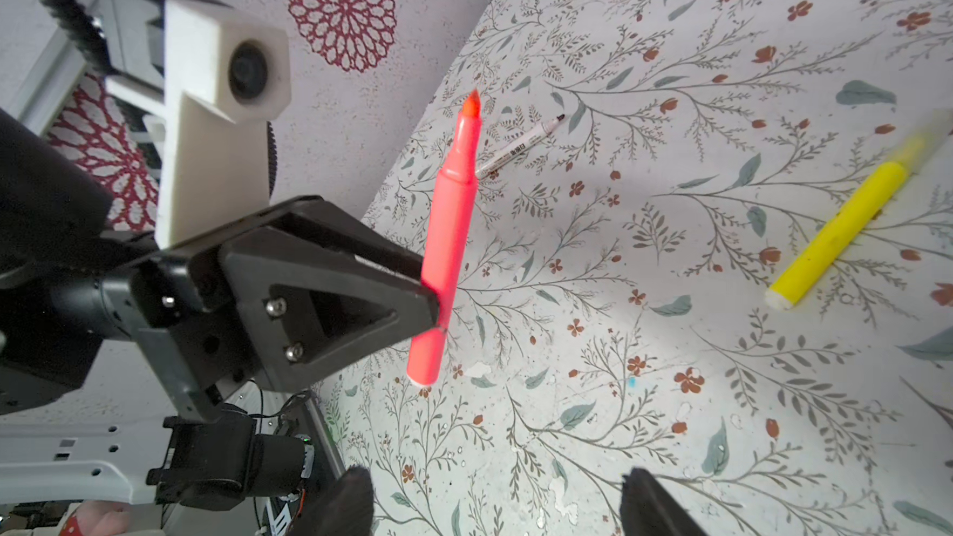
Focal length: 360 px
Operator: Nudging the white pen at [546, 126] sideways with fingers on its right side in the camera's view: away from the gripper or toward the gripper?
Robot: toward the gripper
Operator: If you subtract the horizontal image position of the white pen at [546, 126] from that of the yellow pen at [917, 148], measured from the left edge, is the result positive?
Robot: yes
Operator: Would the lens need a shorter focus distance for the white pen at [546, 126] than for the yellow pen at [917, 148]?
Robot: no
